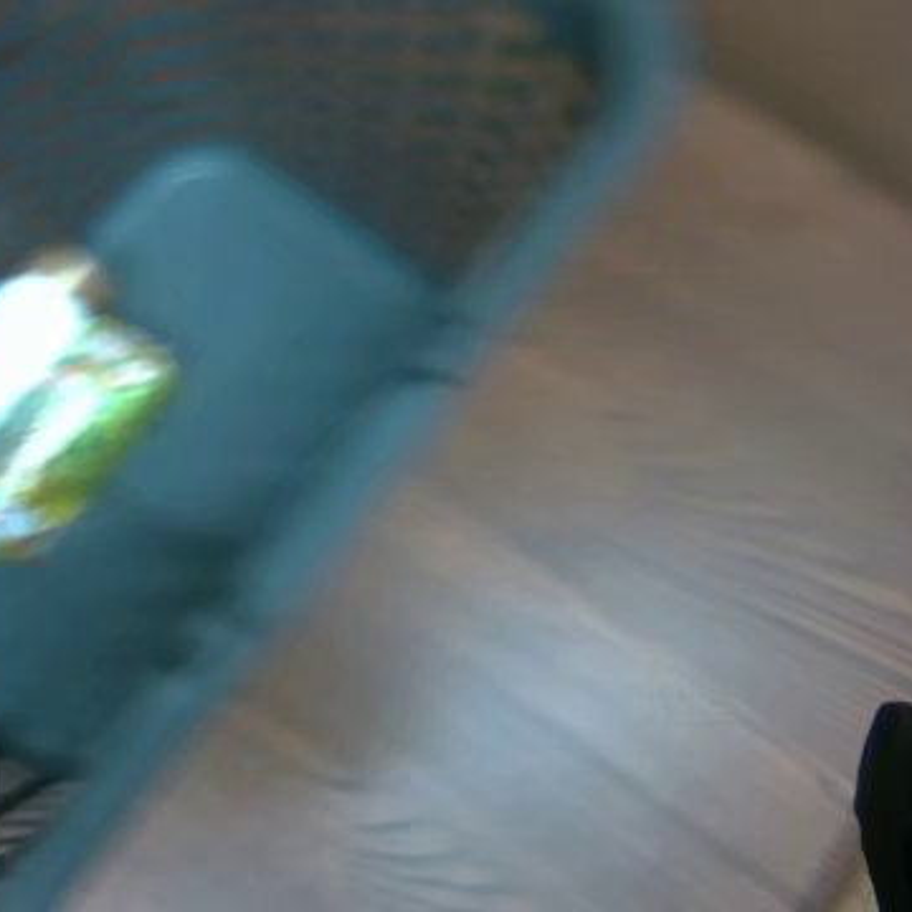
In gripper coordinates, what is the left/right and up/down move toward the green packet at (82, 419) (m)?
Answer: Left by 0.185m; down by 0.110m
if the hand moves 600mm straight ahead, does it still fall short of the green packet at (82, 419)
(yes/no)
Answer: No
